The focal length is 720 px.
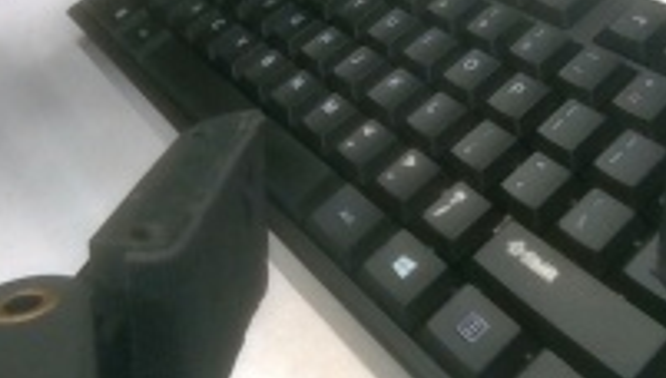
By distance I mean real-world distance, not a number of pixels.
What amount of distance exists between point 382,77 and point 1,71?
0.664 feet

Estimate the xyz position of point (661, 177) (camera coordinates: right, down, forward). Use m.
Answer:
(0.079, -0.003, 0.166)

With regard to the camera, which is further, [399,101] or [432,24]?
[432,24]

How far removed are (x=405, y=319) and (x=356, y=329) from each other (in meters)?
0.026

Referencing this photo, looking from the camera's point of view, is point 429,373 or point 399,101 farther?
point 399,101

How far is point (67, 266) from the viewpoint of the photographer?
24.5 cm

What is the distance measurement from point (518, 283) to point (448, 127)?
0.053 metres

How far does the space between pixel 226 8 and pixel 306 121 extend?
8.7 centimetres

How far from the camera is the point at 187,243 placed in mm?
71

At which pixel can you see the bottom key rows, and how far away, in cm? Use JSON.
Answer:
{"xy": [478, 114], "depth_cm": 20.2}

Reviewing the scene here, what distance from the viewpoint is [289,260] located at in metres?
0.215

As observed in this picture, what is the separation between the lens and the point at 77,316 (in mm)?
68

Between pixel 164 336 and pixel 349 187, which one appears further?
pixel 349 187

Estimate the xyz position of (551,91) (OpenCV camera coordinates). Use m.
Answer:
(0.061, -0.027, 0.194)

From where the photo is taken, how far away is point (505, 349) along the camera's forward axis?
0.509 feet

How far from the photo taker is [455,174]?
19.3 centimetres

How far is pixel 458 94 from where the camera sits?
208mm

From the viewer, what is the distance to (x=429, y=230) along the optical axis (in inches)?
7.16
